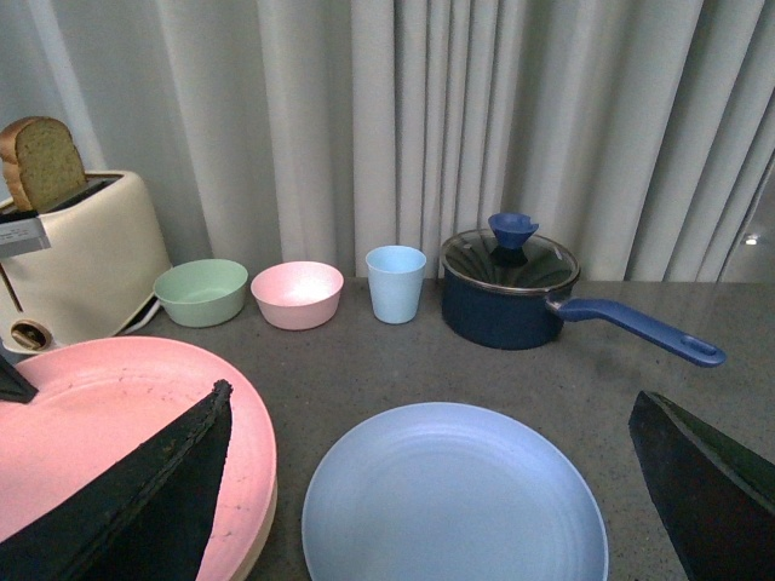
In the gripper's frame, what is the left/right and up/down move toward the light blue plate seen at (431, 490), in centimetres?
Move 2.7 centimetres right and 26.7 centimetres down.
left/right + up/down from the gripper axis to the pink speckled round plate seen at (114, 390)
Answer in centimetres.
Shift 23.2 centimetres left and 19.3 centimetres down.
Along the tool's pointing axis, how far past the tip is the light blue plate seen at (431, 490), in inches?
7.3 inches.
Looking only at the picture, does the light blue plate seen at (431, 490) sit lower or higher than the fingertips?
The light blue plate seen at (431, 490) is lower in the picture.
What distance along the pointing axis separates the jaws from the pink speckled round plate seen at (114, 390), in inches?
Roughly 8.8 inches ahead of the tips.
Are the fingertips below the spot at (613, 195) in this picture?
Yes.
